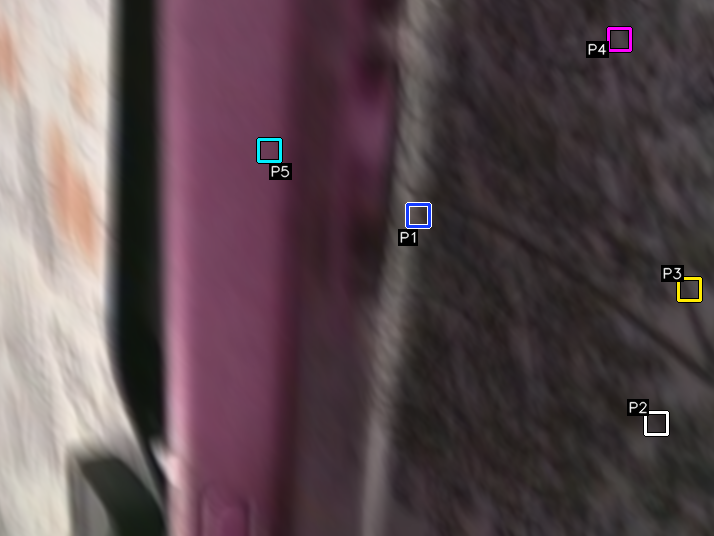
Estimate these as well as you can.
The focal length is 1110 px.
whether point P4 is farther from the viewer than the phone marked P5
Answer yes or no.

Yes.

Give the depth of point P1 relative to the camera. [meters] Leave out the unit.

0.131

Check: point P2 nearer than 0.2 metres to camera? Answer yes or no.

Yes.

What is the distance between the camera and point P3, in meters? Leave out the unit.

0.091

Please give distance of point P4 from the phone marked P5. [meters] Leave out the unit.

0.051

